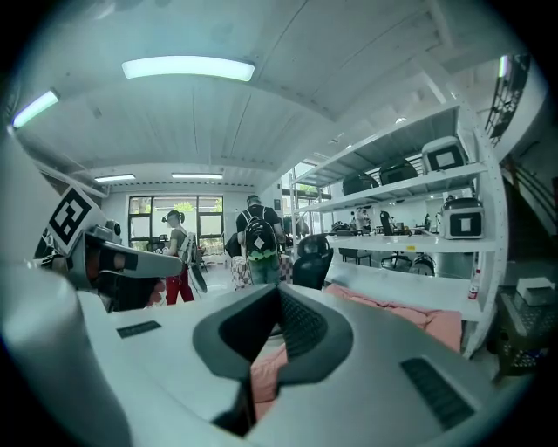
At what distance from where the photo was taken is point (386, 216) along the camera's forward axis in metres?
2.377

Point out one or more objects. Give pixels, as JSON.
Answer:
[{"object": "pink chair", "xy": [410, 312]}]

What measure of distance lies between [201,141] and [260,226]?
7.132ft

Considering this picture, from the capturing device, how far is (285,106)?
5.022 feet

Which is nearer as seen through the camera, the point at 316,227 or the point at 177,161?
the point at 177,161

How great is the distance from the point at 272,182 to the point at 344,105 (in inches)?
110.98

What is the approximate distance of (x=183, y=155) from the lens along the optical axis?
2.338m

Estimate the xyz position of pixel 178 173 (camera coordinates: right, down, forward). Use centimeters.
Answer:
(-229.1, -106.4, 246.5)

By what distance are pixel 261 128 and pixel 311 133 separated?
0.909 m

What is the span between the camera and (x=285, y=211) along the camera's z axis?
5.937 metres

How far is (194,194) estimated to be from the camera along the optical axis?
429.0 centimetres

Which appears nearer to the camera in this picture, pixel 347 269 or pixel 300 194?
pixel 347 269

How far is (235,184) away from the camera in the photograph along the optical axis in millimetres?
4778

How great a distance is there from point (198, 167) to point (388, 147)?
3947mm

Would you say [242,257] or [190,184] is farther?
[190,184]

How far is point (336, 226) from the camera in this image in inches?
127.52

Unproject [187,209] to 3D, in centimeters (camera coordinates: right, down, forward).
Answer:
(-333.2, -37.0, 423.4)

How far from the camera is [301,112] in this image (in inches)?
65.34
